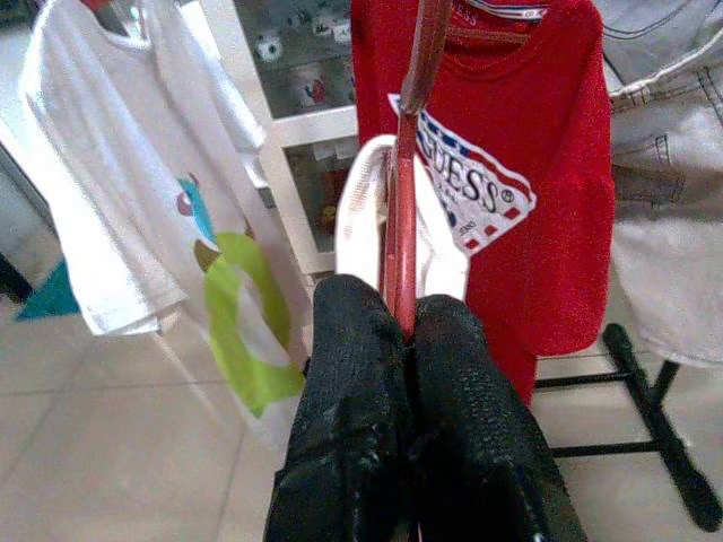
How far is point [377, 255] from me, looking through this camera in centimeters?

~13.0 centimeters

Is point [697, 190] further back in the scene than point [359, 79]?

nope

From the viewpoint of this shot, is point [512, 23] under 74 centimeters away?

yep

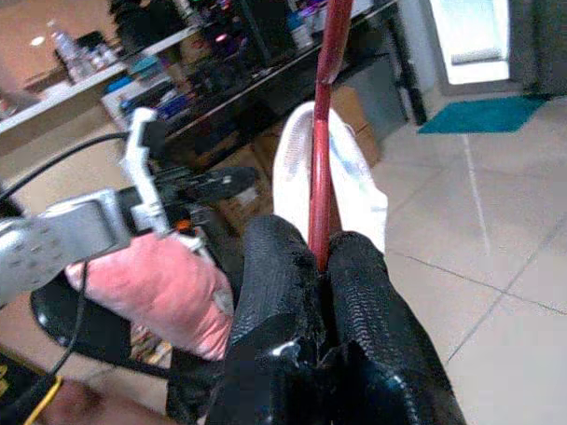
How far is point [2, 272] from me, looking through this camera in centimeters?

~28.7 centimeters

Is point [36, 302] further back in the scene than point [329, 279]?

yep

From the viewpoint of this shot, is point [334, 255] under 4 centimeters away?

nope

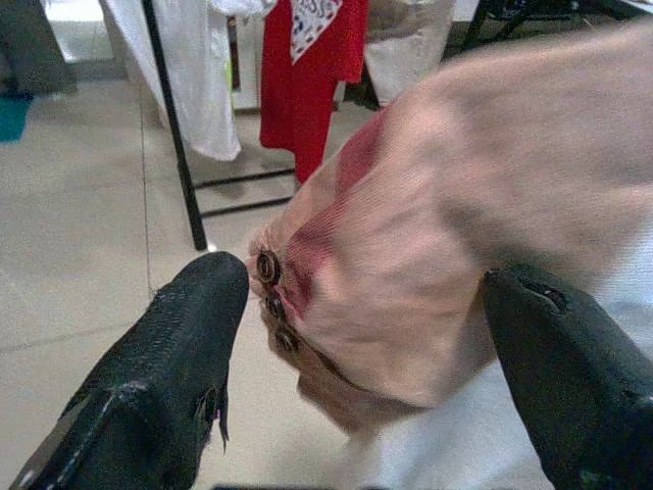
How far is the pink ribbed cuff located at [409, 254] from me, looking through this camera in centimeters?

~10.8 centimeters

Is point [166, 49] further back in the scene than point [405, 133]?

yep

From the viewpoint of this shot, is point [417, 328] under 5 centimeters away?

nope

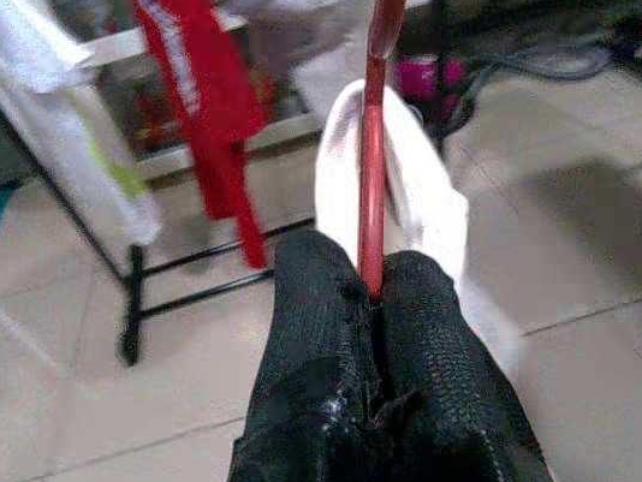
How far is point [207, 201] from me, looking through this camera in centimeters?

~106.5 centimeters

Is point [581, 308] further back in the scene than point [368, 307]?

yep

From the viewpoint of this shot, is point [339, 107] under 28 centimeters away?

yep

